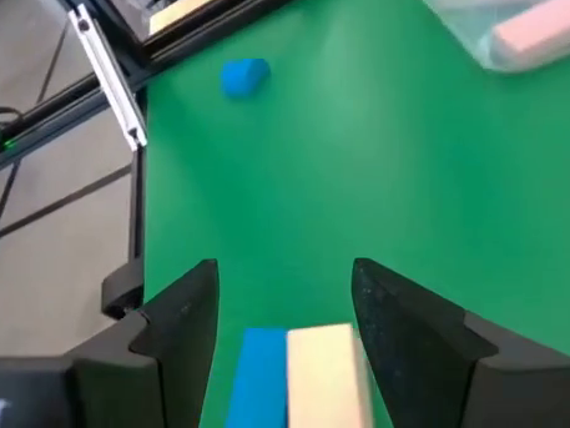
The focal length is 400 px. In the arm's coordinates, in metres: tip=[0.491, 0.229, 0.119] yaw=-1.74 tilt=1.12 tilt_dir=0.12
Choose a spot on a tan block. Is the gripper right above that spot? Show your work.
Tan block: pixel (324, 372)
Where the gripper would land: (387, 377)
Offset right in the image ≈ -0.018 m
Offset up in the image ≈ -0.003 m
Image right, in the arm's axes = (cos(yaw), sin(yaw)) = (cos(-1.74), sin(-1.74)) = (-0.168, -0.986)
Image up, in the arm's axes = (-sin(yaw), cos(yaw)) = (0.986, -0.168)
Move = offset right · image right + offset up · image up = -0.018 · (-0.168, -0.986) + (-0.003) · (0.986, -0.168) = (0.000, 0.018) m
Target = tip + move = (0.491, 0.229) + (0.000, 0.018) = (0.491, 0.247) m
Length of the move = √(0.000² + 0.018²) = 0.018 m
Lined up (within 0.02 m)? 0.018 < 0.02, so yes
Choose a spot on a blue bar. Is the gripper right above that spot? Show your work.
Blue bar: pixel (262, 378)
Where the gripper would land: (387, 377)
Offset right in the image ≈ -0.052 m
Offset up in the image ≈ 0.002 m
Image right, in the arm's axes = (cos(yaw), sin(yaw)) = (cos(-1.74), sin(-1.74)) = (-0.168, -0.986)
Image up, in the arm's axes = (-sin(yaw), cos(yaw)) = (0.986, -0.168)
Move = offset right · image right + offset up · image up = -0.052 · (-0.168, -0.986) + 0.002 · (0.986, -0.168) = (0.011, 0.051) m
Target = tip + move = (0.491, 0.229) + (0.011, 0.051) = (0.502, 0.280) m
Length of the move = √(0.011² + 0.051²) = 0.052 m
Lined up (within 0.02 m)? 0.052 ≥ 0.02, so no
